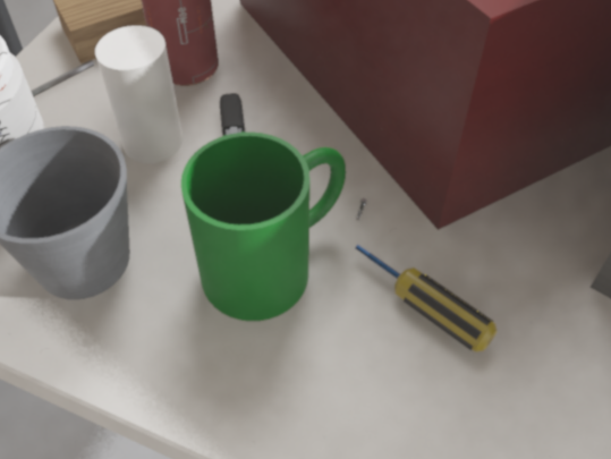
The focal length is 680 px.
From the lens, the plug at x=231, y=113 is about 51.0 centimeters away.
From the lens, the spot at x=244, y=363 is about 40.4 centimeters away.
From the lens, the spot at x=291, y=166 is about 38.8 centimeters away.
From the lens, the spot at x=139, y=290 is about 43.3 centimeters away.
